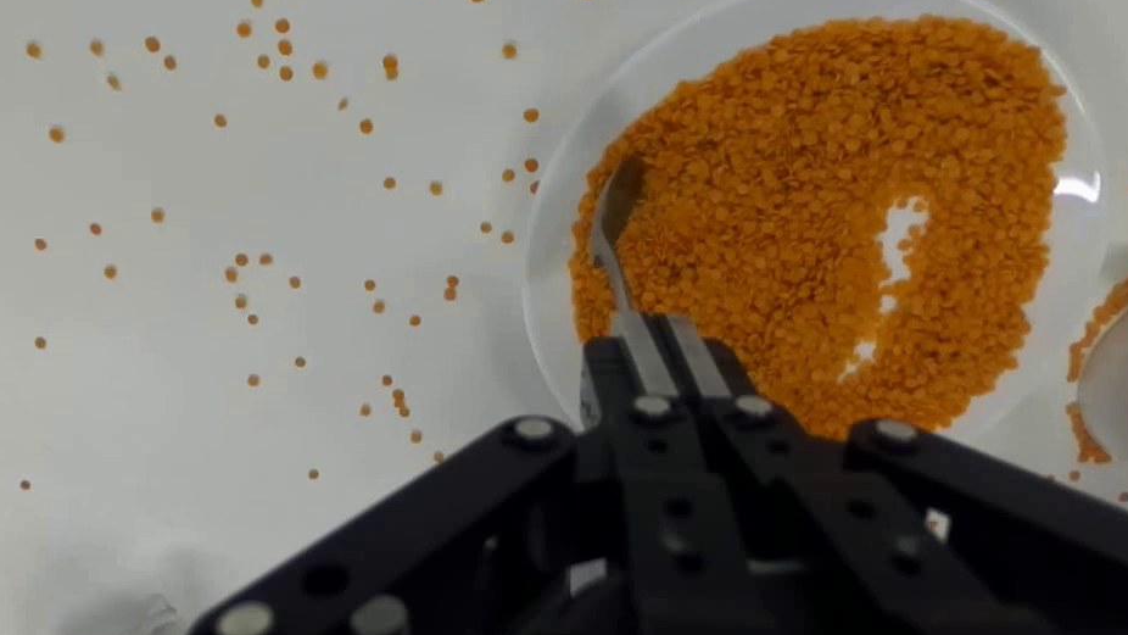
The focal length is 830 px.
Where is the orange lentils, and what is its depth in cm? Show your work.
Pixel: (794, 135)
Opposite edges: (608, 145), (1045, 270)
Size in pixels = √((1045 - 608)² + (270 - 145)²) = 455 px
True size ≈ 15.3 cm
Distance = focal length × true size / size in pixels = 830 × 15.3 / 455 = 27.9 cm
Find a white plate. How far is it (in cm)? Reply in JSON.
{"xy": [1078, 238], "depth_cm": 27.0}
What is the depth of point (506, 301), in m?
0.298
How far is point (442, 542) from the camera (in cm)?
9.6
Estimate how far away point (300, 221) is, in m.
0.288
